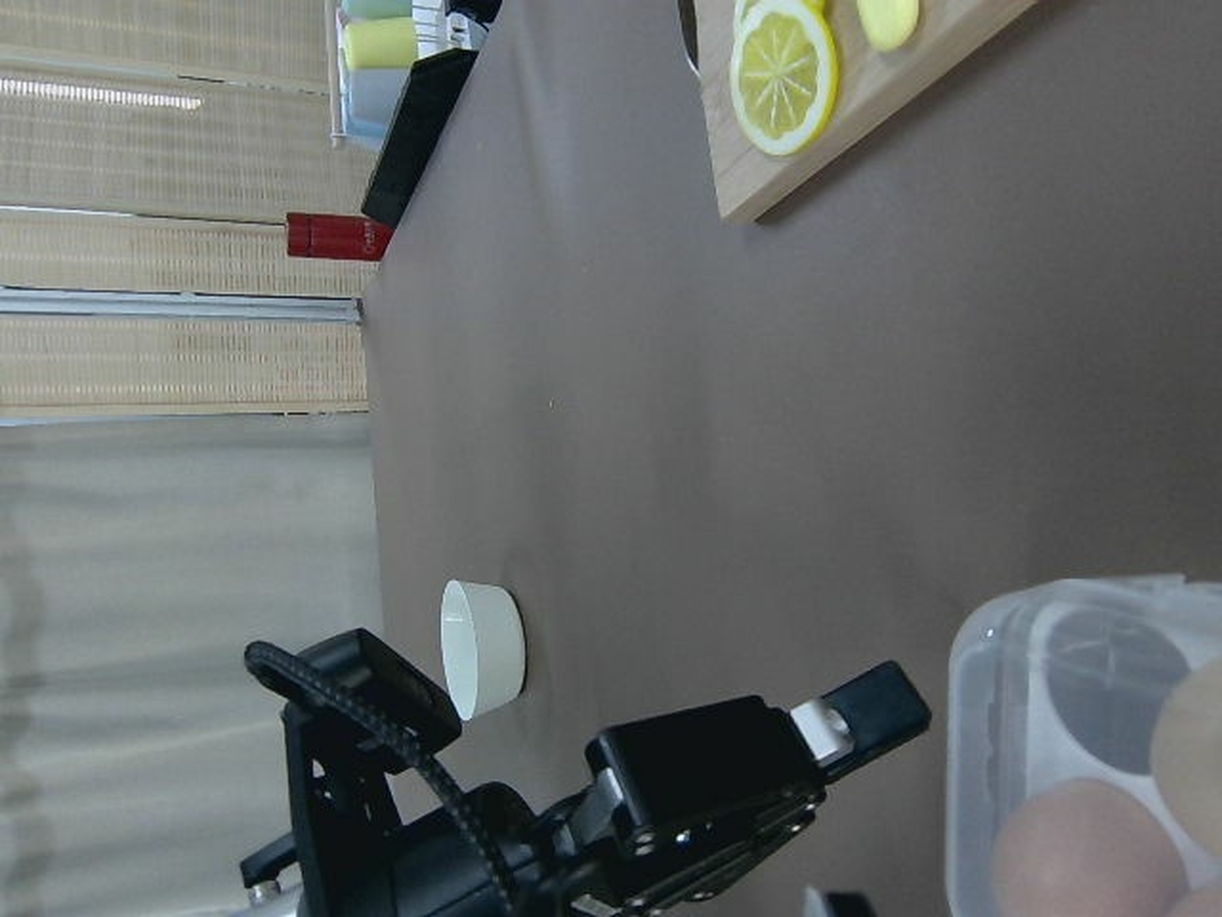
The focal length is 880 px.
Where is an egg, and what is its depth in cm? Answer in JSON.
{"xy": [1083, 851], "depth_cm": 19.8}
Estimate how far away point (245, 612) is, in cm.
188.0
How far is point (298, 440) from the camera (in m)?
1.972
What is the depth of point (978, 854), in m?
0.231
